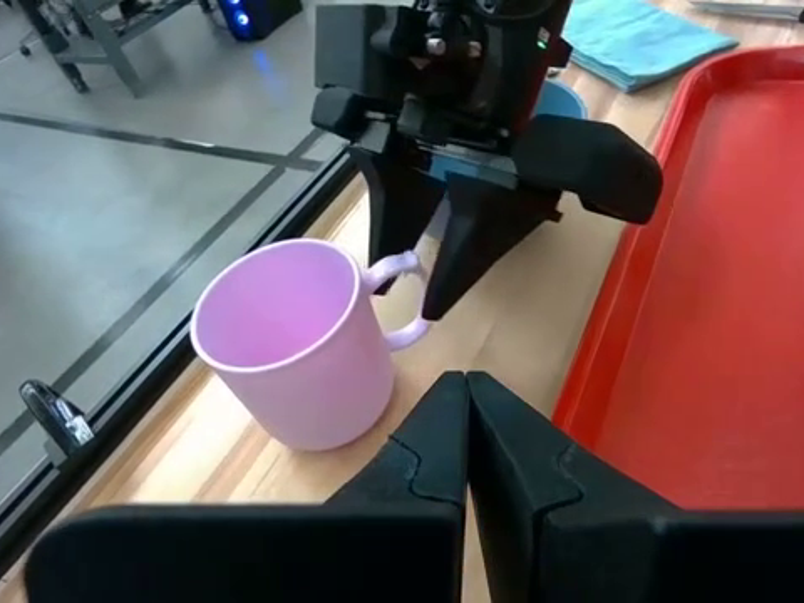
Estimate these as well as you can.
[request] How far is the pink mug displaced sideways from the gripper fingers in cm? Roughly is fine. Count right as positive.
[reply] -9
[request] Looking down the gripper's axis, how far ahead of the tips is the pink mug in cm? Roughly is fine.
[reply] 20
[request] Would the tray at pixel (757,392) remain out ahead of the end effector after it moves 20 cm forward?
[reply] No
[request] The tray sits on which side of the fingers, left or right?
[reply] right
